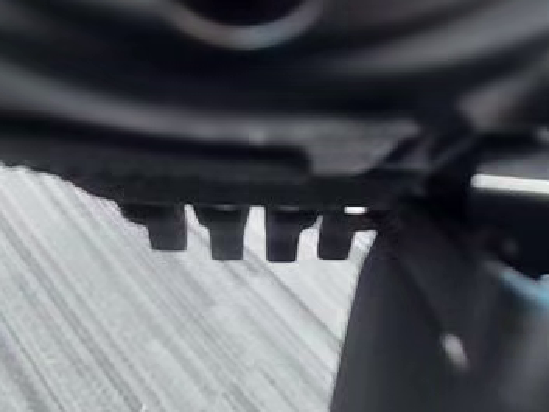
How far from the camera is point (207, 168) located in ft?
0.204

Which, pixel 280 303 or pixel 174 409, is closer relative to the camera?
pixel 174 409

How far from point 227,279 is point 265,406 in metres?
0.161

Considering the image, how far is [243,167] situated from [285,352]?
0.486 m

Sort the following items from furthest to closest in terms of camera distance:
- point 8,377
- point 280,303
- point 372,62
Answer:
point 280,303 > point 8,377 > point 372,62

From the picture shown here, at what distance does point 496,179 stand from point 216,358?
0.480 meters

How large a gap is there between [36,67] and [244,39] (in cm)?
2.2

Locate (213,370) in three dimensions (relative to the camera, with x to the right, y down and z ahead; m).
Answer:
(-0.066, 0.179, 0.483)

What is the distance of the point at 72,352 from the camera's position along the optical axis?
46.7 centimetres

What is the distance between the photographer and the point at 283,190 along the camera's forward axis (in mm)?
68

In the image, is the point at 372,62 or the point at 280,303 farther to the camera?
the point at 280,303

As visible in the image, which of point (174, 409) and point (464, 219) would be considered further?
point (174, 409)

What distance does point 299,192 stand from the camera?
0.222 ft

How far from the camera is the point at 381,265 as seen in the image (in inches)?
2.37

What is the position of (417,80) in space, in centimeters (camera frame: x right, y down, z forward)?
(1.5, -1.3, 5.2)

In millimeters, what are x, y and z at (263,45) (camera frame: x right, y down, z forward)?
(-1, -16, 50)

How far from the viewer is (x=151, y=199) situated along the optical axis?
0.077m

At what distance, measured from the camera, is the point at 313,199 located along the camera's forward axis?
0.227 ft

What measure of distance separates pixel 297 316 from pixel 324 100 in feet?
1.693

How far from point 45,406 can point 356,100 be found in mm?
487

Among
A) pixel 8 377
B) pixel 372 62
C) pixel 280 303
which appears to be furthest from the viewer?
pixel 280 303

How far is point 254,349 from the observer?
20.08 inches

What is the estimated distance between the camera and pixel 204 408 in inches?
17.89
